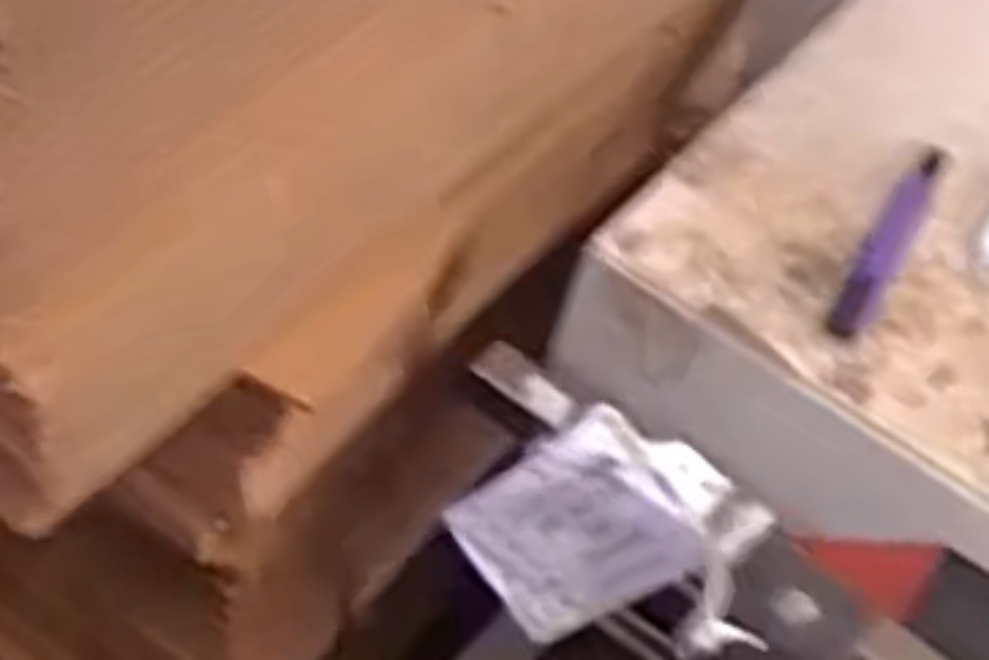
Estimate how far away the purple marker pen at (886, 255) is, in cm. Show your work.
Edge pixels: (941, 149), (833, 339)
Physical size across the view ≈ 9.6 cm
Apparent size = √((941 - 833)² + (339 - 149)²) = 219 px
Focal length ≈ 1550 px
Depth = focal length · physical size / apparent size = 1550 · 9.6 / 219 = 67.9 cm
